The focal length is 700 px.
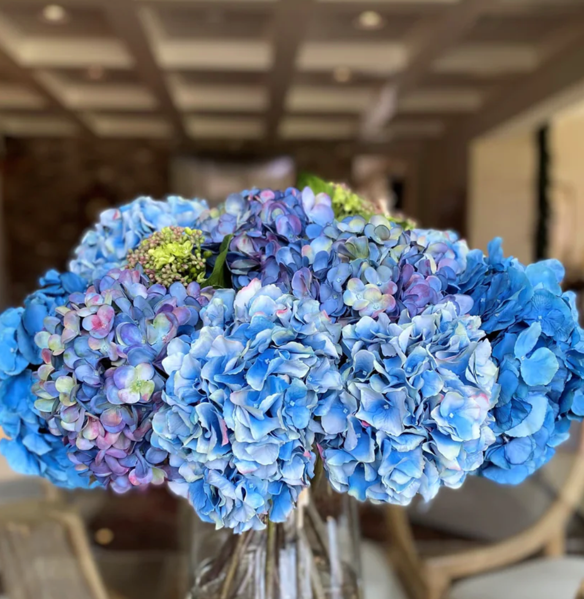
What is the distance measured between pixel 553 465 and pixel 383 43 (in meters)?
4.30

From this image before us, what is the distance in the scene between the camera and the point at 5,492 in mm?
1466

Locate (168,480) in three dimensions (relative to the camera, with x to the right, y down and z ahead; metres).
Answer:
(-0.10, 0.15, 0.56)

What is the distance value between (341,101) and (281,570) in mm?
6695

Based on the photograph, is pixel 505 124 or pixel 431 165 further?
pixel 431 165

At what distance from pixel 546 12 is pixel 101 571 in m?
4.08

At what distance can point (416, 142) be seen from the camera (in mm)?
9036

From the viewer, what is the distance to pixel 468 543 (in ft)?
4.67

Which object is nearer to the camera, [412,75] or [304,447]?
[304,447]

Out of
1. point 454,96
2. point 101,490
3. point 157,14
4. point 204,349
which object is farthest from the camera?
point 454,96

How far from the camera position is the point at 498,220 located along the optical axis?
703 cm

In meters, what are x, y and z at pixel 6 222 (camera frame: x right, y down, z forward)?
(-3.62, -0.98, 8.91)

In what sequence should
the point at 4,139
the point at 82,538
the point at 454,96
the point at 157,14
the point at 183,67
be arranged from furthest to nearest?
the point at 4,139, the point at 454,96, the point at 183,67, the point at 157,14, the point at 82,538

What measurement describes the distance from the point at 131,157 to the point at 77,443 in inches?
346

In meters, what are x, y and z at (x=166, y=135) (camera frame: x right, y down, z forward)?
(-1.58, -2.07, 8.83)

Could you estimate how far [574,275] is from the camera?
22.5ft

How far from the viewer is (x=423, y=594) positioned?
1264 millimetres

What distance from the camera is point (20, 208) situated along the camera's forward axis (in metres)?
8.93

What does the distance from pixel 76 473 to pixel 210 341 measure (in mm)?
242

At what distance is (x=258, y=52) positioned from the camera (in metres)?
5.46

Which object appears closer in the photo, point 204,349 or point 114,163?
point 204,349

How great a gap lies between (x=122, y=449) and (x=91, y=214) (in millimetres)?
8911

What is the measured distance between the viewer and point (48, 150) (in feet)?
29.1
